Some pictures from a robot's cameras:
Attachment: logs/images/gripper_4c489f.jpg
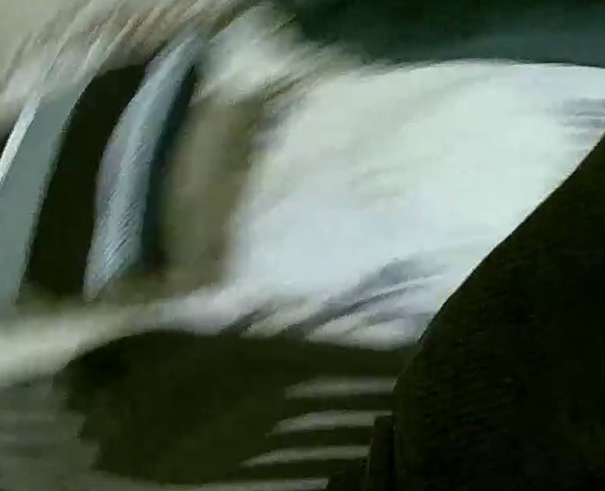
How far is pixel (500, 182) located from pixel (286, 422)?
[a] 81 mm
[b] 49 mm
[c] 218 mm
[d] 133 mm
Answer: d
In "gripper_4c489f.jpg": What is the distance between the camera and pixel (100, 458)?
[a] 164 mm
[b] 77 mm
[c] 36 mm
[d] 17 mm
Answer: a
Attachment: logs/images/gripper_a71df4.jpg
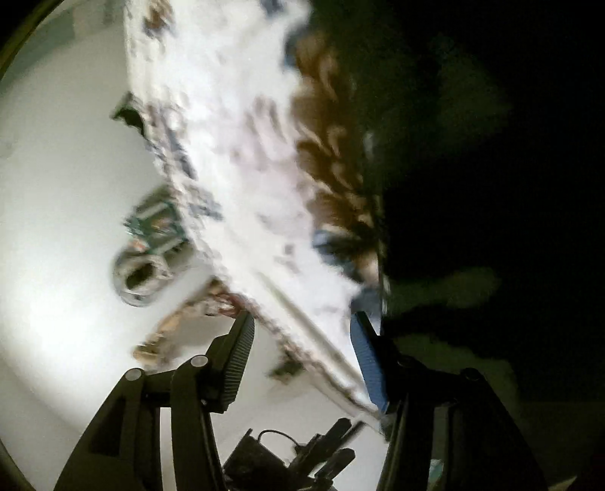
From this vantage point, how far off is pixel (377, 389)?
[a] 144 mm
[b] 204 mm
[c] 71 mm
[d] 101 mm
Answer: c
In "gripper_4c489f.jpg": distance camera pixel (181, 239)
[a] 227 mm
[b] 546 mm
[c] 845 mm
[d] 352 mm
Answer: a
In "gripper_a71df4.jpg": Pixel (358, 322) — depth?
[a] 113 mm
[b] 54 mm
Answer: a
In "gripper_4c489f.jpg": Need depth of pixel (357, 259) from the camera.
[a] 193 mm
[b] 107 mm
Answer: a
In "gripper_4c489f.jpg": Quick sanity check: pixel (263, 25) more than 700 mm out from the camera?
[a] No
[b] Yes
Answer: a
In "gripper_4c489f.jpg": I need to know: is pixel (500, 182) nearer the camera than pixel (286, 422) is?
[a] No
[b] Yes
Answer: a
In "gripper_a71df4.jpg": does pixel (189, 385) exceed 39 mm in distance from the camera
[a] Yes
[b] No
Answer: a
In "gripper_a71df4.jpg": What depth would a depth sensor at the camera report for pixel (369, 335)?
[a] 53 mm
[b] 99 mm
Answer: b
